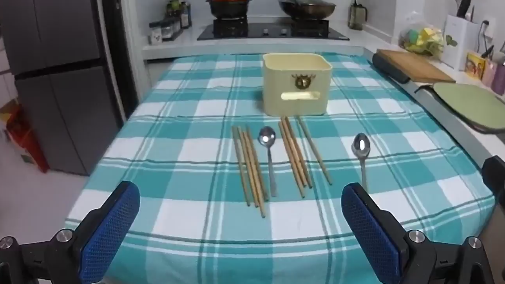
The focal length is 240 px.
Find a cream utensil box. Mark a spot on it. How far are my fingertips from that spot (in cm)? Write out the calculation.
Where the fingertips would meet: at (238, 178), depth ≈ 13.1 cm
Cream utensil box: at (296, 81), depth ≈ 53.9 cm
Forward = object depth - fingertip depth = 53.9 - 13.1 = 40.8 cm
Right of the fingertips ≈ 13.1 cm
Down from the fingertips ≈ -11.3 cm
Distance = sqrt(forward^2 + right^2 + down^2) = sqrt(40.8^2 + 13.1^2 + (-11.3)^2) = 44.3 cm
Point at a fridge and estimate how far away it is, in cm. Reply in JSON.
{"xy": [69, 98], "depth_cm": 108.7}
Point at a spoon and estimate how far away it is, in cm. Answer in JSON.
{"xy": [268, 134], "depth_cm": 49.6}
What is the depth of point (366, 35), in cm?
119.6
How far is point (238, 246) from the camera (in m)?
0.295
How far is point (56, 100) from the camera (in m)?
1.096
